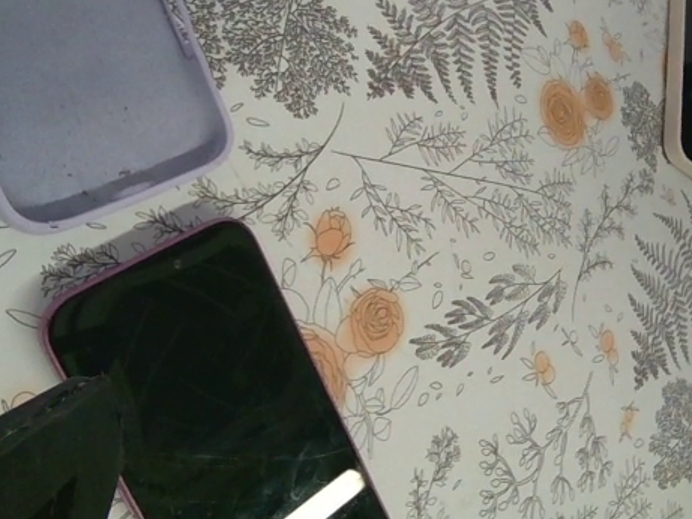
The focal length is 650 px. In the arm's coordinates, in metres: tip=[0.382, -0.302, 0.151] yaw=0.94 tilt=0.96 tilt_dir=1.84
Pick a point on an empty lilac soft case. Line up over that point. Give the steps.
Empty lilac soft case: at (29, 15)
Where the gripper would land: (135, 383)
Gap right in the image ≈ -0.041 m
Gap up in the image ≈ 0.110 m
Image right, in the arm's axes = (cos(yaw), sin(yaw)) = (cos(0.94), sin(0.94)) = (0.590, 0.808)
Image up, in the arm's axes = (-sin(yaw), cos(yaw)) = (-0.808, 0.590)
Move = gap right × image right + gap up × image up = -0.041 × (0.590, 0.808) + 0.110 × (-0.808, 0.590) = (-0.113, 0.032) m
Target = tip + move = (0.382, -0.302) + (-0.113, 0.032) = (0.269, -0.270) m
Length of the move = √((-0.113)² + 0.032²) = 0.117 m
Lined up to begin with (within 0.02 m)? 0.117 ≥ 0.02, so no
